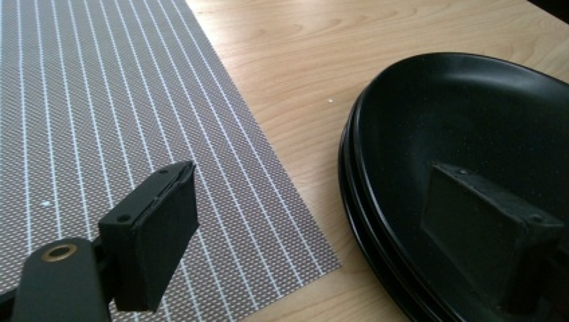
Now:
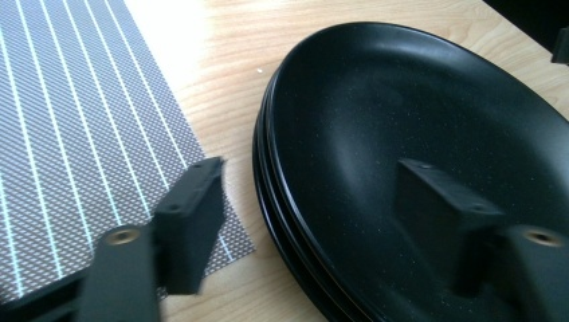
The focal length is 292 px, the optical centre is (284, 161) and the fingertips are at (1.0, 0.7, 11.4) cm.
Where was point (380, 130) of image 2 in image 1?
[453, 155]
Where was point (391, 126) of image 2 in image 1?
[463, 151]
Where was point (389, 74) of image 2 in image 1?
[458, 100]
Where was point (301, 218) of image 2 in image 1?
[391, 230]
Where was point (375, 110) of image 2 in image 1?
[446, 136]
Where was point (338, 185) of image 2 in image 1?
[419, 208]
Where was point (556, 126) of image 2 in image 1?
out of view
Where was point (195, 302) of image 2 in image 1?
[293, 310]
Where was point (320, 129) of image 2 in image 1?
[397, 156]
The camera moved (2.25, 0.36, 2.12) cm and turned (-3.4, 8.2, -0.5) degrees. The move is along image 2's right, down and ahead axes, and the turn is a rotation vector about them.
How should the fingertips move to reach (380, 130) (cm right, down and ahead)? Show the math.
Same point in image 1: (453, 155)
Lens distortion: small
Without the rotation = (453, 155) rotated by (3.4, -8.2, 0.5) degrees = (402, 140)
Disparity in x = 402 - 380 = 22 px
Pixels from centre = 402 - 284 = 118 px
Depth = (focal length * move right - pixels from centre * move ahead) / disparity = (292 * 2.25 - 118 * 2.12) / 22 = (657 - 250.16) / 22 = 406.84 / 22 = 18.5 cm
Right of the camera = (x - centre x) * depth / focal length = (380 - 284) * 18.5 / 292 = 6.1 cm
Down from the camera = (y - centre y) * depth / focal length = (130 - 161) * 18.5 / 292 = -2.0 cm
Offset = (right, down, depth) - fingertips = (6.1, -2.0, 18.5) - (1.0, 0.7, 11.4) = (5.1, -2.7, 7.1) cm
Would closing now pinch that exact spot? no
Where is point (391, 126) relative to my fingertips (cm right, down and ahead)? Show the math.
Same point in image 1: (463, 151)
Lens distortion: small, but the point shifts too little to triangulate reliably
Depth ~ 18.7 cm
Right of the camera = (x - centre x) * depth / focal length = (391 - 284) * 18.7 / 292 = 6.9 cm
Down from the camera = (y - centre y) * depth / focal length = (126 - 161) * 18.7 / 292 = -2.2 cm
Offset = (right, down, depth) - fingertips = (6.9, -2.2, 18.7) - (1.0, 0.7, 11.4) = (5.9, -2.9, 7.3) cm
Would closing now pinch that exact spot? no
